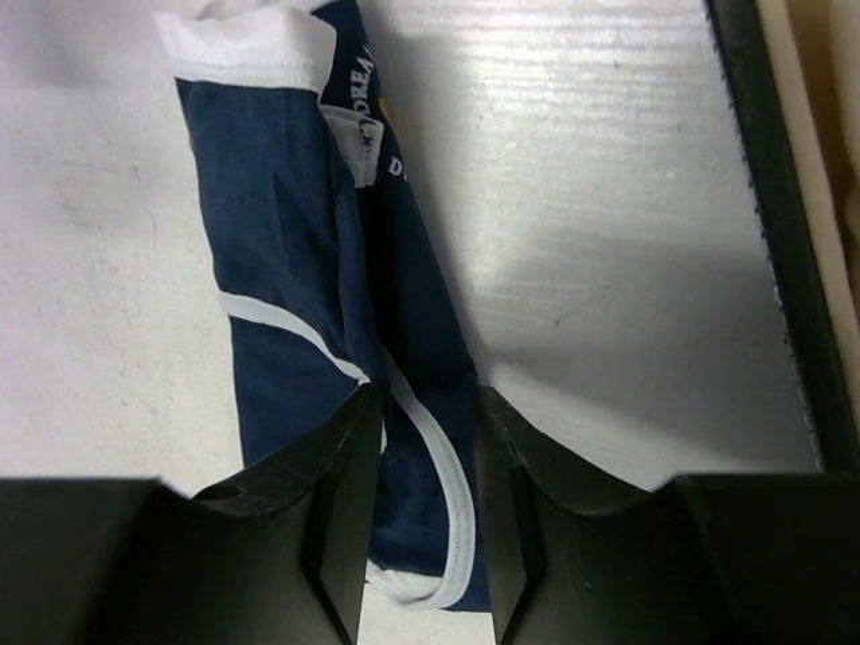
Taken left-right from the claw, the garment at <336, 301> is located 0.9in left.
